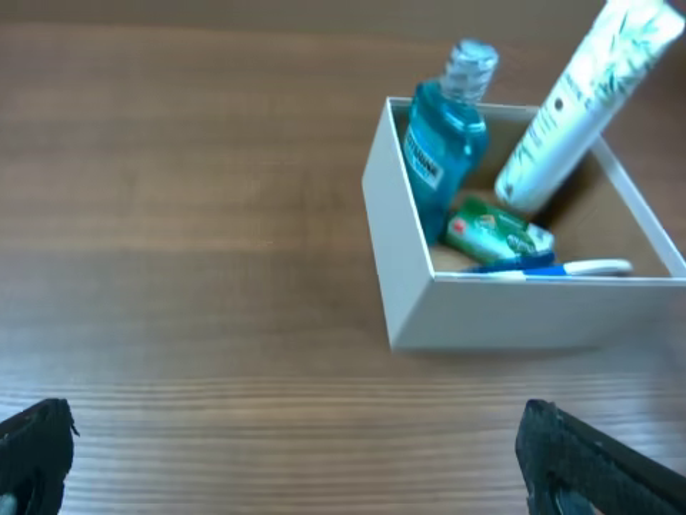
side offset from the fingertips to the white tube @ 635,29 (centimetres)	right by 23
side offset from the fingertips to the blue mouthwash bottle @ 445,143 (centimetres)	right by 11
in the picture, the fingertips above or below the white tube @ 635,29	below
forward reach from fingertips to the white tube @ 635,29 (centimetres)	27
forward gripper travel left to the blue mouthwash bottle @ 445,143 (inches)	11
